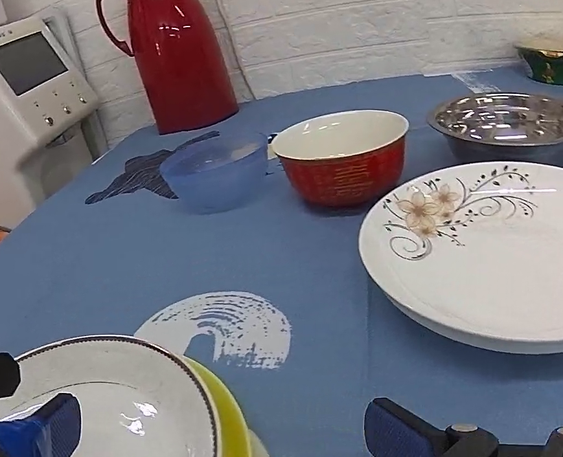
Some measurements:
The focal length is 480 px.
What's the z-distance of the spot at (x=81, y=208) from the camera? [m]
roughly 0.540 meters

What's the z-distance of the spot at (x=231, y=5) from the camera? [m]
roughly 0.761 meters

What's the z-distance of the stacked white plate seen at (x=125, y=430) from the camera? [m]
roughly 0.198 meters

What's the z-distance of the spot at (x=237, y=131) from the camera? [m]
roughly 0.668 meters

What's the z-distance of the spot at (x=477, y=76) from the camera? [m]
roughly 0.690 meters

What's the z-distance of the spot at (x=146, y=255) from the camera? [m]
roughly 0.387 meters

